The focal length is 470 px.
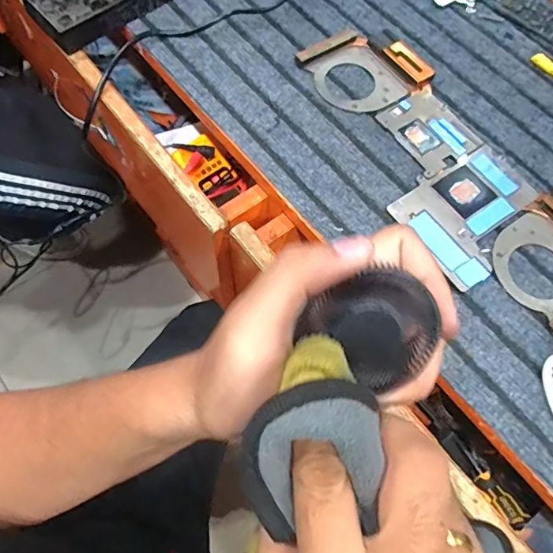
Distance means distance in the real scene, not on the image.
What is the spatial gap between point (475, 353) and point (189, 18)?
436mm

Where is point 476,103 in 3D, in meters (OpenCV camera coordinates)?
(0.198, -0.170, 0.468)

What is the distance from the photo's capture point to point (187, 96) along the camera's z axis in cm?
46.1

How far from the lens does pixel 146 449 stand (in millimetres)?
246

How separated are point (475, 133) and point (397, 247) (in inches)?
12.02

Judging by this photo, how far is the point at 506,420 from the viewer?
34.4 cm

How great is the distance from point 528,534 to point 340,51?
482 mm

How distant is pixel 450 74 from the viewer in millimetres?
481

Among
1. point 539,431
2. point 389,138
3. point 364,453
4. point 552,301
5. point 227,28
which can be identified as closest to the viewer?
point 364,453

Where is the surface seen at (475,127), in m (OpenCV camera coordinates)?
(0.191, -0.142, 0.453)

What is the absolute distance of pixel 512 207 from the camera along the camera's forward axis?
0.412 metres

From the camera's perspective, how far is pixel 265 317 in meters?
0.178

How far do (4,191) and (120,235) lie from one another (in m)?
0.534

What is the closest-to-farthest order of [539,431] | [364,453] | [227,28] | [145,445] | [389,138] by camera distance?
[364,453] → [145,445] → [539,431] → [389,138] → [227,28]

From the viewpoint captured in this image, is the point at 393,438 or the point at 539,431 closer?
the point at 393,438

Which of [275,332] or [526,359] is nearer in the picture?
[275,332]

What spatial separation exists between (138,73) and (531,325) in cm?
61.7

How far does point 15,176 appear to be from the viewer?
2.236 ft

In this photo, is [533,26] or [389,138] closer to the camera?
[389,138]

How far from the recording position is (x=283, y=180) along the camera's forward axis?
0.421 meters

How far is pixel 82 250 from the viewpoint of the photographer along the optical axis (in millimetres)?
1212

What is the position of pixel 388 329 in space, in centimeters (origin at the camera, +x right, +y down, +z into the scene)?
(4.5, 2.2, 19.3)

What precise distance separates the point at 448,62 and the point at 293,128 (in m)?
0.186
